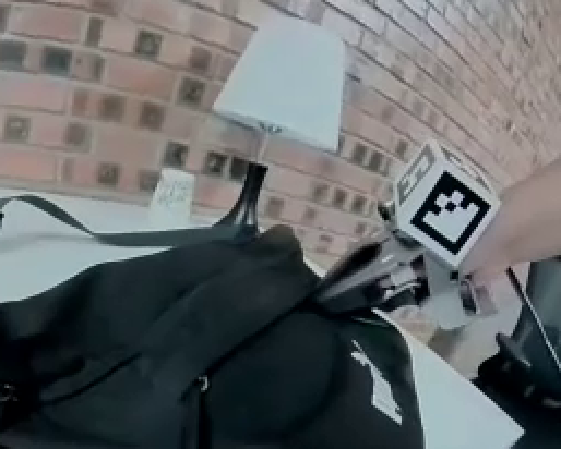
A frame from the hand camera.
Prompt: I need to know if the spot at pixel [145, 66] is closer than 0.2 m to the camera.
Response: No.

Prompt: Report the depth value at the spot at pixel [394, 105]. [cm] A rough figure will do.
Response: 86 cm.

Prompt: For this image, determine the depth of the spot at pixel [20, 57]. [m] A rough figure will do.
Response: 0.41 m.

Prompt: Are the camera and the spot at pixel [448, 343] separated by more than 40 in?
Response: Yes.

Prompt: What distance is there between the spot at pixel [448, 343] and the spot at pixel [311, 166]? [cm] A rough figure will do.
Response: 118 cm.

